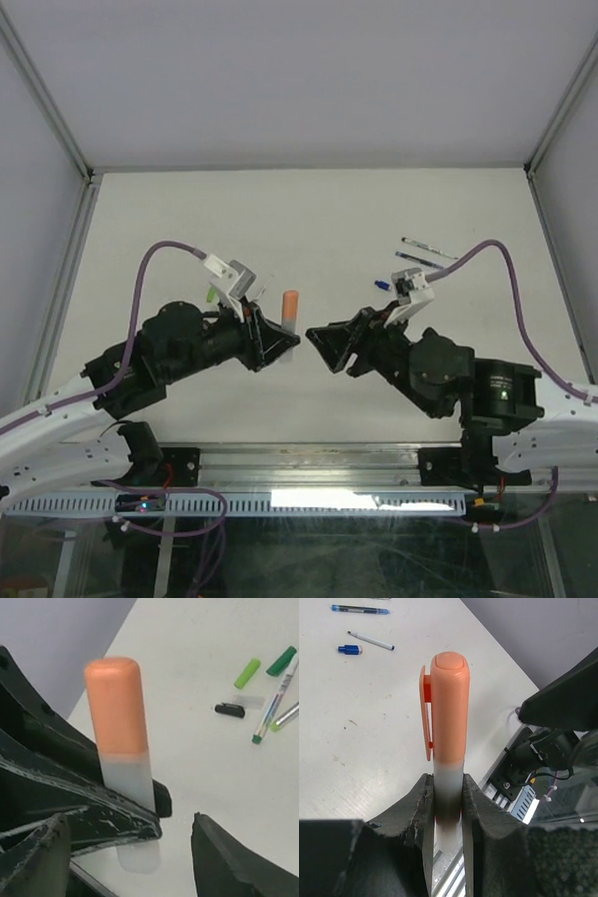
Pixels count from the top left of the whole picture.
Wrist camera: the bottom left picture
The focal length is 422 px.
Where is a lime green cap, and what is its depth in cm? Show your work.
Pixel: (248, 673)
Opposite edges: (237, 688), (257, 660)
Size in the image = sqrt((257 - 237)**2 + (688 - 660)**2) = 34 px
True size ~ 4.3 cm
Depth = focal length * true size / size in the image = 422 * 4.3 / 34 = 53.4 cm
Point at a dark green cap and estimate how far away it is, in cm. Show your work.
Pixel: (282, 661)
Opposite edges: (271, 674), (295, 648)
Size in the image = sqrt((295 - 271)**2 + (674 - 648)**2) = 35 px
True size ~ 4.1 cm
Depth = focal length * true size / size in the image = 422 * 4.1 / 35 = 49.4 cm
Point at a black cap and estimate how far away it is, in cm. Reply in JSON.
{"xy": [229, 710], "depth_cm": 52.5}
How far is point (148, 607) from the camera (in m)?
0.749
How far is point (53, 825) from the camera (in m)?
0.130
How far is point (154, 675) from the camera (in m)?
0.658
